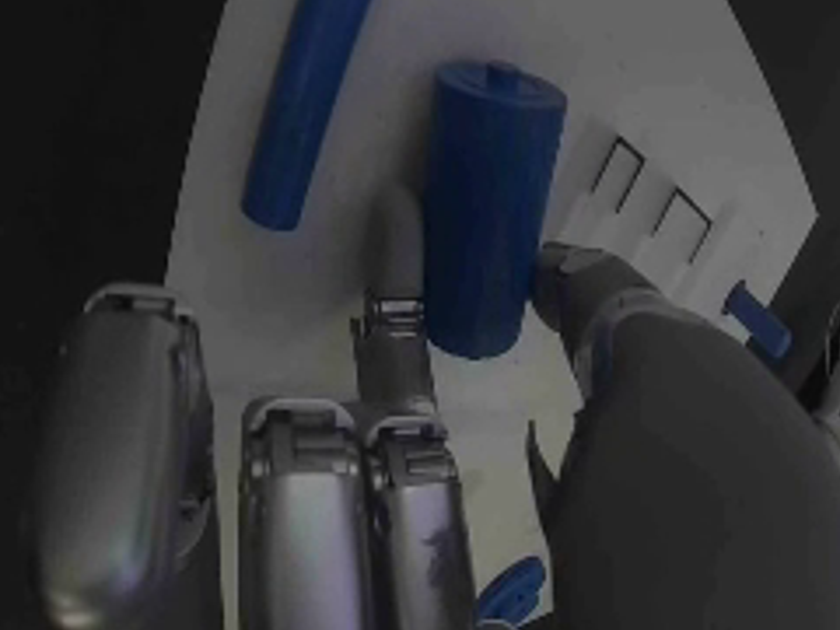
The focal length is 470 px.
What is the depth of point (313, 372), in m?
0.140
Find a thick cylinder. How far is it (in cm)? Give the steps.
Location: (484, 201)
Edge pixels: (423, 204), (544, 218)
Apparent size = √((544 - 423)² + (218 - 204)²) = 122 px
True size ≈ 3.0 cm
Distance from the camera = focal length · true size / apparent size = 470 · 3.0 / 122 = 11.6 cm
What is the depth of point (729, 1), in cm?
15.5
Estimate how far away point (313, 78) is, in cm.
8.4
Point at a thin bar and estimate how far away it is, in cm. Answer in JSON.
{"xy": [306, 82], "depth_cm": 8.4}
